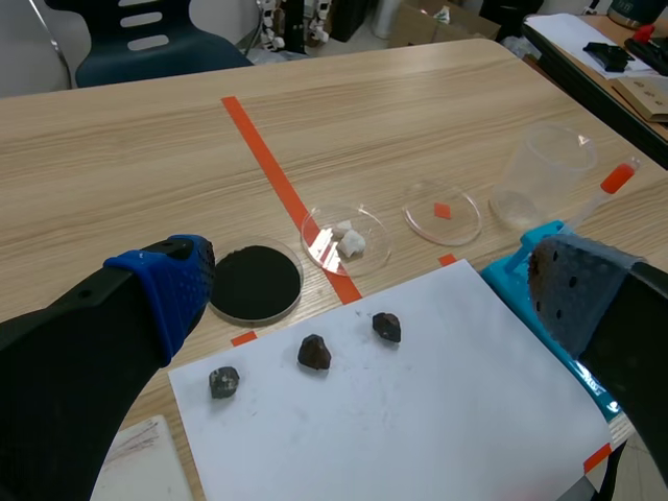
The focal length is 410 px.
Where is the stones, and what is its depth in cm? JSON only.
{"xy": [314, 354], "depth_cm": 32.0}
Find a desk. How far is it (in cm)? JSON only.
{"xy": [126, 157], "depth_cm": 43.5}
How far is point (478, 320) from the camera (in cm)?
38.1
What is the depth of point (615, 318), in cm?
8.1
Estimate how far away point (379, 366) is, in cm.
33.9
